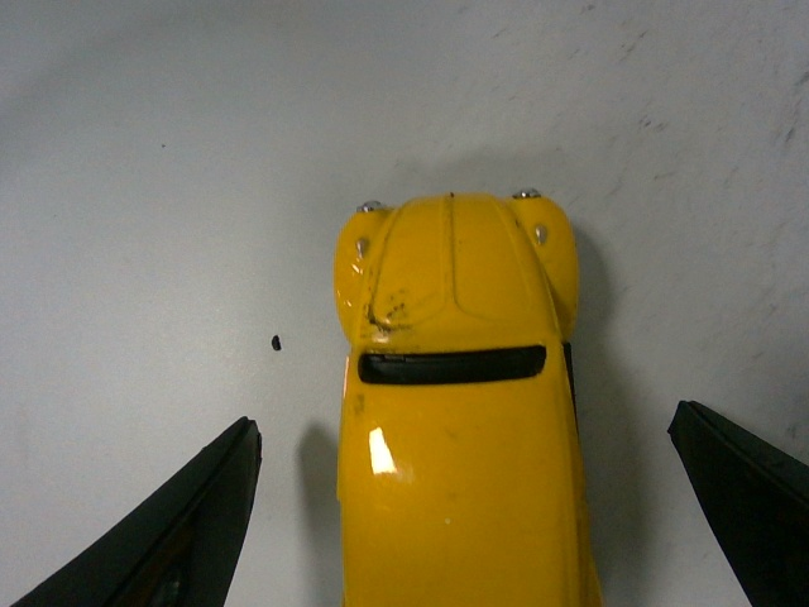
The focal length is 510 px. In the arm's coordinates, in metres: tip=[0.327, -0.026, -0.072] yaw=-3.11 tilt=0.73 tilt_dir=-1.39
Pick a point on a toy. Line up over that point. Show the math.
Toy: pixel (455, 405)
Where the gripper would land: (444, 422)
Error right in the image ~ 0.003 m
Error up in the image ~ 0.004 m
Image right, in the arm's axes = (cos(yaw), sin(yaw)) = (cos(-3.11), sin(-3.11)) = (-1.000, -0.032)
Image up, in the arm's axes = (-sin(yaw), cos(yaw)) = (0.032, -1.000)
Move = error right * image right + error up * image up = 0.003 * (-1.000, -0.032) + 0.004 * (0.032, -1.000) = (-0.003, -0.004) m
Target = tip + move = (0.327, -0.026) + (-0.003, -0.004) = (0.324, -0.030) m
Length of the move = sqrt((-0.003)**2 + (-0.004)**2) = 0.005 m
Lined up to begin with (within 0.02 m)? 0.005 < 0.02, so yes
